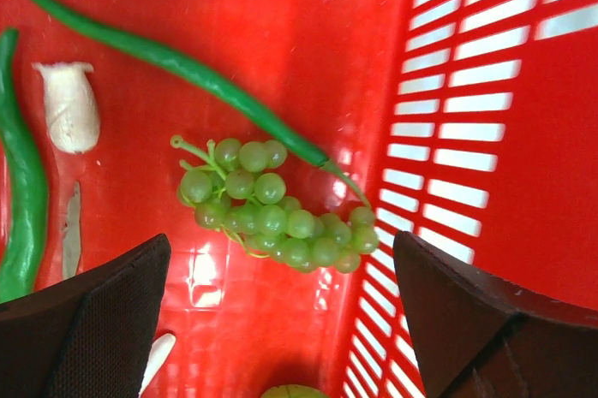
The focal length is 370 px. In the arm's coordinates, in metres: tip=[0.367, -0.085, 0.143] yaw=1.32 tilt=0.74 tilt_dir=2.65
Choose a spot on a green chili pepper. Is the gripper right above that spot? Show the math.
Green chili pepper: at (19, 264)
Spot straight below the gripper: (253, 202)
Offset right in the image: about -0.141 m
Offset up in the image: about -0.036 m
Image right, in the arm's axes = (cos(yaw), sin(yaw)) = (cos(1.32), sin(1.32)) = (0.248, 0.969)
Image up, in the arm's axes = (-sin(yaw), cos(yaw)) = (-0.969, 0.248)
Move = offset right * image right + offset up * image up = -0.141 * (0.248, 0.969) + (-0.036) * (-0.969, 0.248) = (0.000, -0.146) m
Goal = tip + move = (0.367, -0.085) + (0.000, -0.146) = (0.367, -0.231) m
Distance to move = sqrt(0.000^2 + (-0.146)^2) = 0.146 m
Lined up (within 0.02 m)? 0.146 >= 0.02, so no
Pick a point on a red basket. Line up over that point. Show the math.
Red basket: at (481, 79)
Spot straight below the gripper: (253, 202)
Offset right in the image: about 0.109 m
Offset up in the image: about 0.071 m
Image right, in the arm's axes = (cos(yaw), sin(yaw)) = (cos(1.32), sin(1.32)) = (0.248, 0.969)
Image up, in the arm's axes = (-sin(yaw), cos(yaw)) = (-0.969, 0.248)
Move = offset right * image right + offset up * image up = 0.109 * (0.248, 0.969) + 0.071 * (-0.969, 0.248) = (-0.042, 0.123) m
Goal = tip + move = (0.367, -0.085) + (-0.042, 0.123) = (0.325, 0.038) m
Distance to move = sqrt((-0.042)^2 + 0.123^2) = 0.130 m
Lined up before the move (within 0.02 m)? 0.130 >= 0.02, so no
